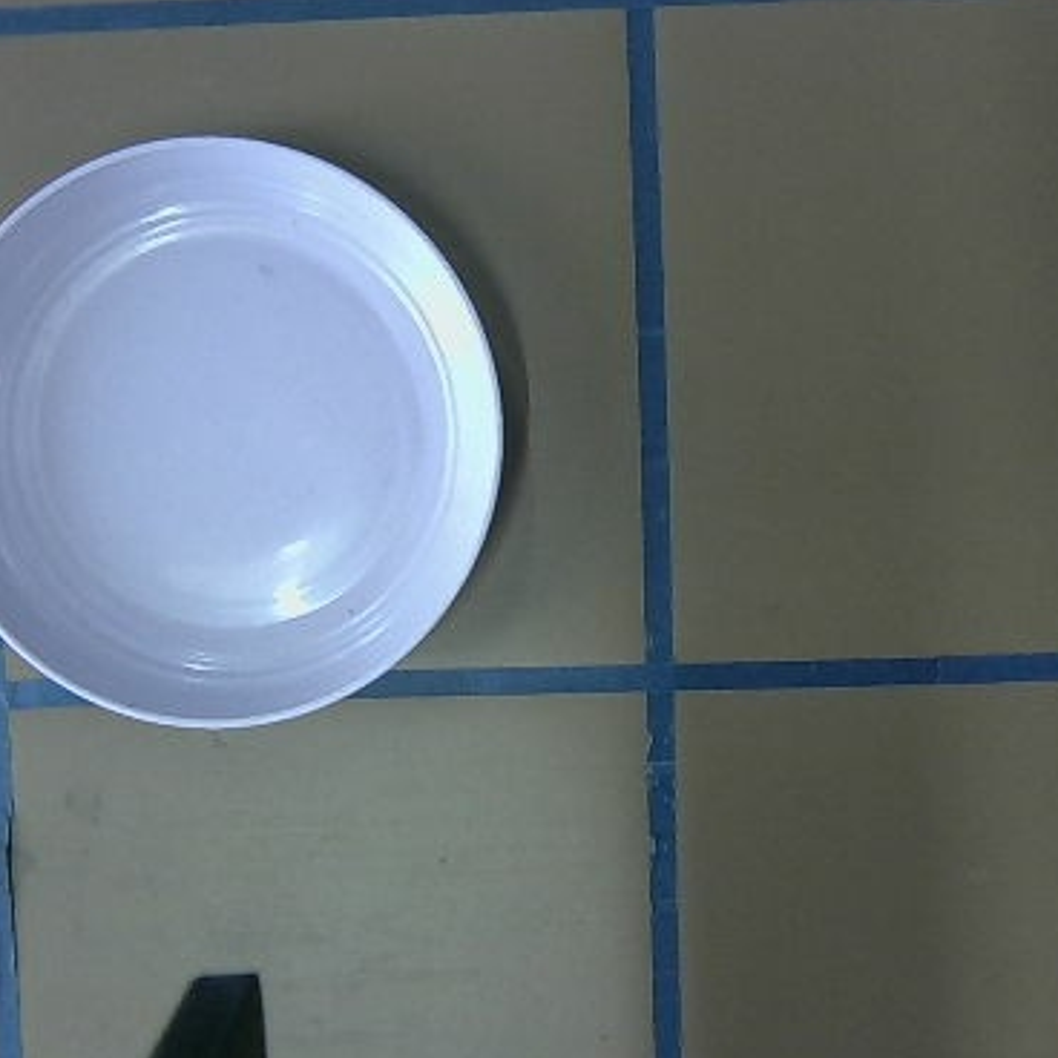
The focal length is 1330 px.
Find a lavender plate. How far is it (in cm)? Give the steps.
Location: (211, 432)
Endpoints: (211, 139), (211, 728)
Apparent span = 728 - 139 = 589 px
True span ~ 20.1 cm
Distance = focal length * true span / apparent span = 1330 * 20.1 / 589 = 45.4 cm
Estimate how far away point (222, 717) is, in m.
0.46
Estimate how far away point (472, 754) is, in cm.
47.9
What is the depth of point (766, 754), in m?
0.47
